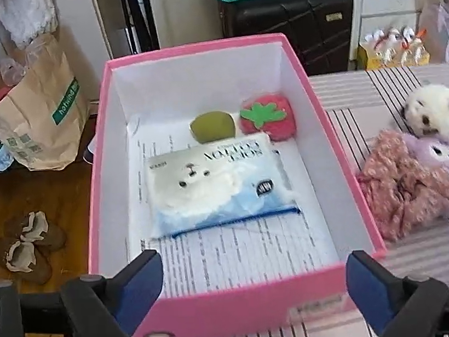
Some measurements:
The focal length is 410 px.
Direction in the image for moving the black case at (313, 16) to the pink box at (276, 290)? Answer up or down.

down

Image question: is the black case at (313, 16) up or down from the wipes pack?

up

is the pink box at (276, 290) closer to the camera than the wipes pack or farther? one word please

closer

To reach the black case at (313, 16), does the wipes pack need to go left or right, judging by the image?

right

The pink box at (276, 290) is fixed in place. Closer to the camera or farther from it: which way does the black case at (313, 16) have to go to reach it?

closer

